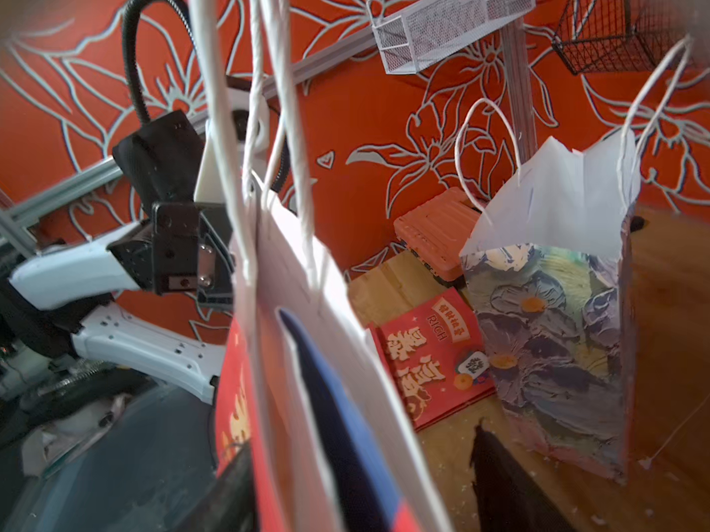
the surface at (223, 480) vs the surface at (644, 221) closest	The surface at (223, 480).
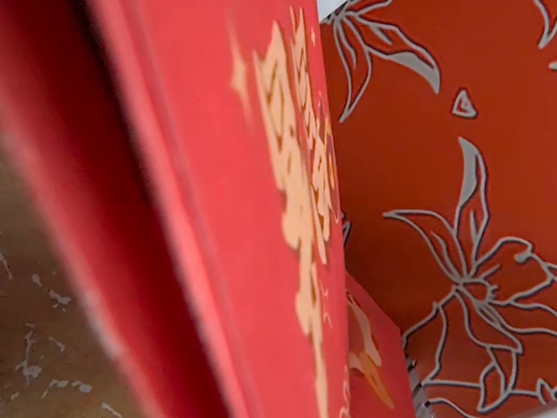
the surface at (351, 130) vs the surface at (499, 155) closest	The surface at (499, 155).
